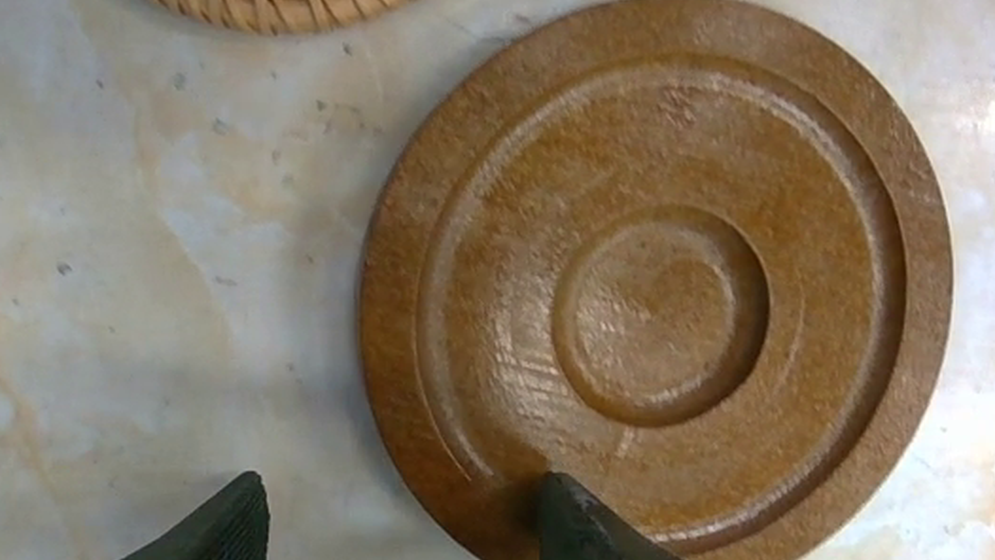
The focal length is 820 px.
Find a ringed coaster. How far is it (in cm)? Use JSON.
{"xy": [657, 275], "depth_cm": 15.1}
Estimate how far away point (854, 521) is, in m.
0.169
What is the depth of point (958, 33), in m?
0.154
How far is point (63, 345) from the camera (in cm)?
14.8
